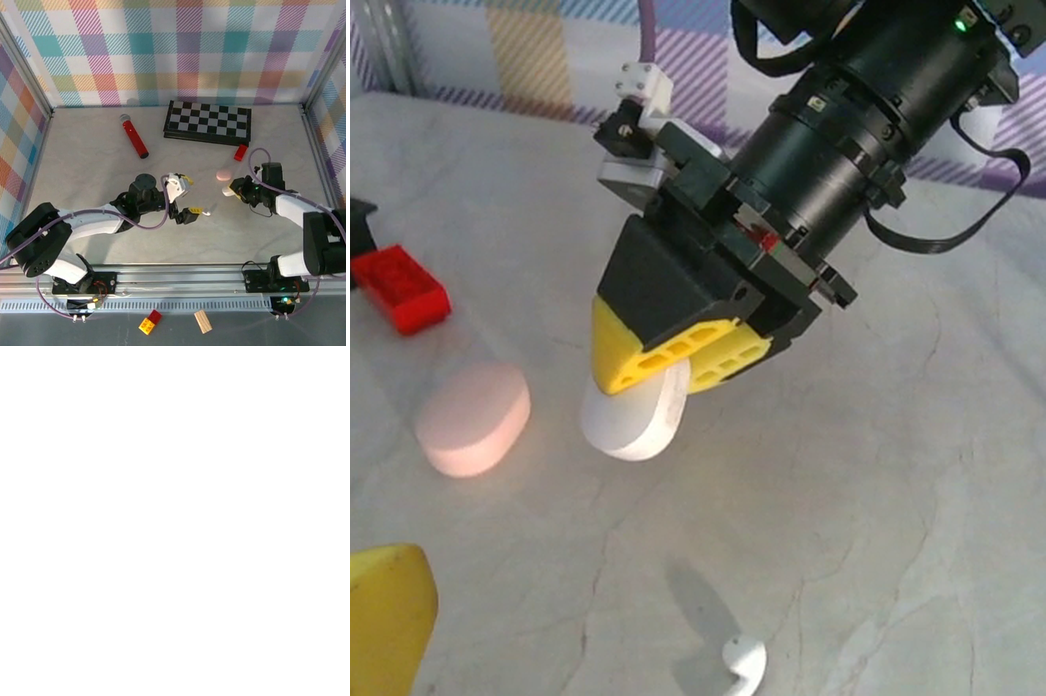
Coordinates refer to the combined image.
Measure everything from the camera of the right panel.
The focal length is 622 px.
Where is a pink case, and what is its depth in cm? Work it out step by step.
Pixel: (475, 417)
Endpoints: (432, 464), (518, 369)
Size in the image = sqrt((518 - 432)^2 + (464 - 369)^2) = 128 px
Real size ≈ 5.8 cm
Depth = focal length * real size / size in the image = 622 * 5.8 / 128 = 28.2 cm
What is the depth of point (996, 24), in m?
0.203
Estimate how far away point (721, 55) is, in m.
0.603
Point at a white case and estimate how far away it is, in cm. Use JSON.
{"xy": [634, 420], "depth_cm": 26.9}
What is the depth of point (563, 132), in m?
0.588
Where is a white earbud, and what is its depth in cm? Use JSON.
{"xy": [751, 661], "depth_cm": 22.2}
